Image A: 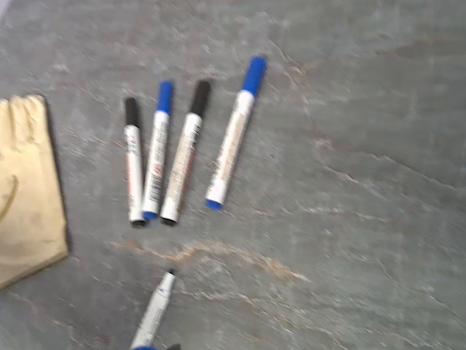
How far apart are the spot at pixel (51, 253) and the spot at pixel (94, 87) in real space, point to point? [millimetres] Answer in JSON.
{"value_mm": 195}
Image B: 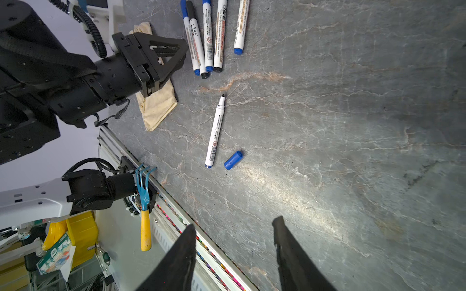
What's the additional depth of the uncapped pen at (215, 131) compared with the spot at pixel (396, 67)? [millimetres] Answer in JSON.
{"value_mm": 121}
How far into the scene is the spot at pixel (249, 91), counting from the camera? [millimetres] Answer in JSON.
{"value_mm": 249}
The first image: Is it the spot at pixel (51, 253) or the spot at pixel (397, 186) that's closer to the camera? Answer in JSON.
{"value": "spot at pixel (397, 186)"}
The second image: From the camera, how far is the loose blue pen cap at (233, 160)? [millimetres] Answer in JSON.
{"value_mm": 259}
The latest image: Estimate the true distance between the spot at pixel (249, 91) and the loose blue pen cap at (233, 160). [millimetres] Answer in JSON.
{"value_mm": 103}
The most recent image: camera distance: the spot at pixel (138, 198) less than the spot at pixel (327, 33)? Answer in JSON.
{"value": false}
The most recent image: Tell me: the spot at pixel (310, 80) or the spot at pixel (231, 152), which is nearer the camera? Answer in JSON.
{"value": "spot at pixel (310, 80)"}
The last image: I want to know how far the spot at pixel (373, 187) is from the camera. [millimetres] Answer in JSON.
{"value_mm": 171}
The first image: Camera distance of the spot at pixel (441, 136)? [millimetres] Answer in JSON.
{"value_mm": 291}
